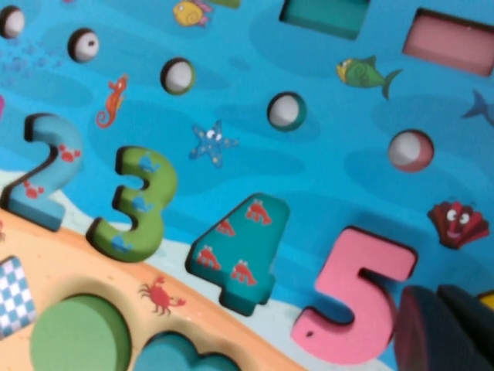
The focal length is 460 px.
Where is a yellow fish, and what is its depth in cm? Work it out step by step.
Location: (191, 15)
Endpoints: (173, 12), (204, 13)
Apparent size = √((204 - 173)² + (13 - 12)²) = 31 px
Real size ≈ 1.1 cm
Depth = focal length × real size / apparent size = 460 × 1.1 / 31 = 16.3 cm
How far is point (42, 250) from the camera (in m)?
0.174
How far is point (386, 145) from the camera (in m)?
0.142
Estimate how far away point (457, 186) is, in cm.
13.7
